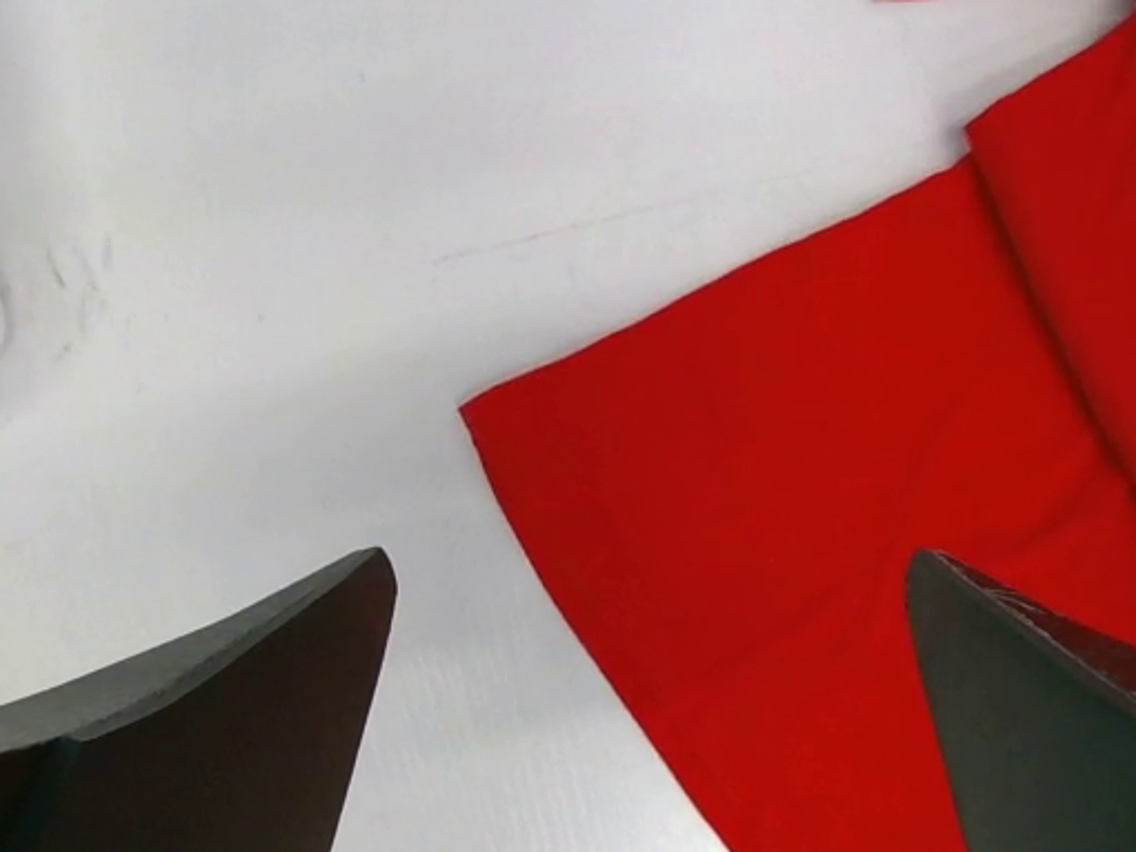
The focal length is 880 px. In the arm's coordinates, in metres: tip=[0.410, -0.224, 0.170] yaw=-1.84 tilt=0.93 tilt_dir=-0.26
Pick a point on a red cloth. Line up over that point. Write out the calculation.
Red cloth: pixel (1065, 368)
Going straight down, the gripper lands at: (653, 536)
Gap right in the picture: about 0.150 m
Gap up in the picture: about 0.062 m
Picture right, in the arm's axes = (cos(yaw), sin(yaw)) = (cos(-1.84), sin(-1.84)) = (-0.266, -0.964)
Picture up, in the arm's axes = (-sin(yaw), cos(yaw)) = (0.964, -0.266)
Move = gap right * picture right + gap up * picture up = 0.150 * (-0.266, -0.964) + 0.062 * (0.964, -0.266) = (0.020, -0.161) m
Goal = tip + move = (0.410, -0.224) + (0.020, -0.161) = (0.430, -0.385) m
Distance to move = sqrt(0.020^2 + (-0.161)^2) = 0.162 m
Lined up to begin with (within 0.02 m)? 0.162 >= 0.02, so no
